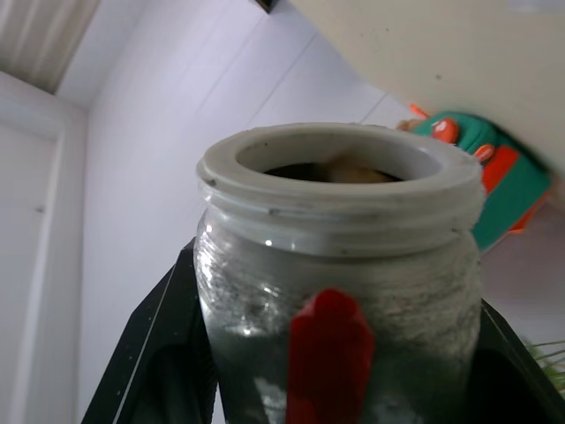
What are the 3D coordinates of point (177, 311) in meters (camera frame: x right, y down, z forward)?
(-0.020, 0.018, 0.064)

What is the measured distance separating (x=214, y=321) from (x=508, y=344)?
0.054 m

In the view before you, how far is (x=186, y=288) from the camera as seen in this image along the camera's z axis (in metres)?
0.069

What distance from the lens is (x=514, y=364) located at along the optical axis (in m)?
0.060

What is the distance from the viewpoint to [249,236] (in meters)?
0.057

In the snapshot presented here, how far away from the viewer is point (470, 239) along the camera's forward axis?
0.064m

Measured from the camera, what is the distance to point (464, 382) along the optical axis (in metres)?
0.063

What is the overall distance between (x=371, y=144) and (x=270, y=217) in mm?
30

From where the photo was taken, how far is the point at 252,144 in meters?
0.069

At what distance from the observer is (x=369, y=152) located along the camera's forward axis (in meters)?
0.072

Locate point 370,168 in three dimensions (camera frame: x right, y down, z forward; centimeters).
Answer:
(1.8, -0.9, 7.3)

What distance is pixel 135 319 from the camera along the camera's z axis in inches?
2.52

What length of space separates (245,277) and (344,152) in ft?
0.111

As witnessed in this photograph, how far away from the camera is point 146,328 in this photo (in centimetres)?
6.2

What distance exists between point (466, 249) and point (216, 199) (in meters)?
0.046

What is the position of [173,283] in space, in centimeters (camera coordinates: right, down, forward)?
(-2.2, 1.4, 7.1)
